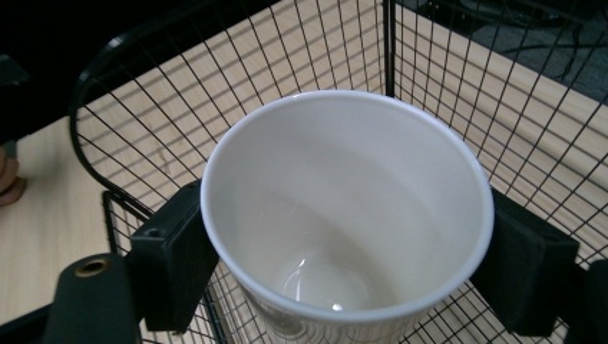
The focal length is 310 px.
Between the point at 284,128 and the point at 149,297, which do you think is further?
the point at 284,128

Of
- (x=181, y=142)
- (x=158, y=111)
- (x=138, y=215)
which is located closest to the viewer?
(x=138, y=215)

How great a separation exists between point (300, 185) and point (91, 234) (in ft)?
0.912

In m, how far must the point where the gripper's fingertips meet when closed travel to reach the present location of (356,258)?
0.037

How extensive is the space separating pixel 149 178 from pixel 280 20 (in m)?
0.273

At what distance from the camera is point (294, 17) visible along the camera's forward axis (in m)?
0.427

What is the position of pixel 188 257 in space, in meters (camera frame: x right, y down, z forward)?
(-0.025, 0.019, 0.067)

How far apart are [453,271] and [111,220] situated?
165mm

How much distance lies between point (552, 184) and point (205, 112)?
1.081 feet

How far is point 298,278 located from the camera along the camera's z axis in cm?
12.7

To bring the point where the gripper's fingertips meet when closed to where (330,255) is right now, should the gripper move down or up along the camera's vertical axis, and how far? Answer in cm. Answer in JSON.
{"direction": "down", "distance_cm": 3.0}

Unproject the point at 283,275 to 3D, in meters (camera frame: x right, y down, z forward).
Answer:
(-0.008, 0.041, 0.122)

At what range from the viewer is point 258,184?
0.094m

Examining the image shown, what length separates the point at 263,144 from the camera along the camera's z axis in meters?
0.089

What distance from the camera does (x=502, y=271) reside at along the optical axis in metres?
0.068

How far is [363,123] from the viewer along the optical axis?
88 mm

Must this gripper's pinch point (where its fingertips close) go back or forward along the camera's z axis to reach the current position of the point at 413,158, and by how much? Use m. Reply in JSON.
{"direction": "back", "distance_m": 0.025}

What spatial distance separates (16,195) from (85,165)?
10.57 inches

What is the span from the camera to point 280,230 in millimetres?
111

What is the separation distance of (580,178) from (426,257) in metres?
0.206

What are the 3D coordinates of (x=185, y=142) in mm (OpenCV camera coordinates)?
(-127, -31, 335)

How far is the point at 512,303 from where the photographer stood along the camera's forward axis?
6.5 centimetres

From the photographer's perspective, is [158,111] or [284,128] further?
[158,111]

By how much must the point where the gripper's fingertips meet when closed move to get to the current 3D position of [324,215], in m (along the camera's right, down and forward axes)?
(-0.001, 0.010, 0.007)

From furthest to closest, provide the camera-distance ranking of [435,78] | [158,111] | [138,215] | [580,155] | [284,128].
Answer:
[158,111]
[435,78]
[580,155]
[138,215]
[284,128]

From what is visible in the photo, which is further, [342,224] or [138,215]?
[138,215]

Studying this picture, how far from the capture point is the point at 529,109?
260 millimetres
